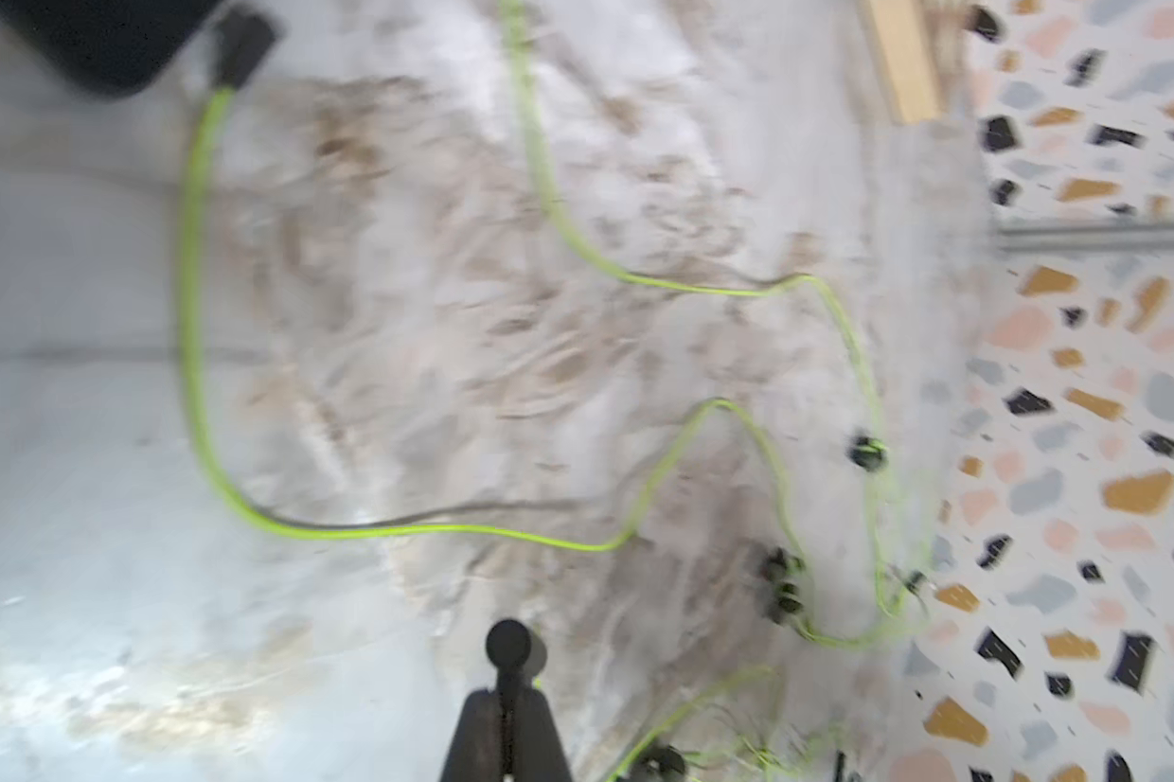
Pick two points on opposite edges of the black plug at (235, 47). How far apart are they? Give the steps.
True size ≈ 1.8 cm
Edge pixels: (213, 81), (259, 13)
Apparent size = √((259 - 213)² + (81 - 13)²) = 82 px
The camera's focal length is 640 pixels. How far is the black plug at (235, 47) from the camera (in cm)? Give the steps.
Depth = focal length × true size / apparent size = 640 × 1.8 / 82 = 14.0 cm
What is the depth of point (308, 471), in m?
0.177
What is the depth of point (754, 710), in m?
0.410
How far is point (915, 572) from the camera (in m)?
0.653
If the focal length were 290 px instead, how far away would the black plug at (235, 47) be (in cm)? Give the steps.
Depth = focal length × true size / apparent size = 290 × 1.8 / 82 = 6.4 cm
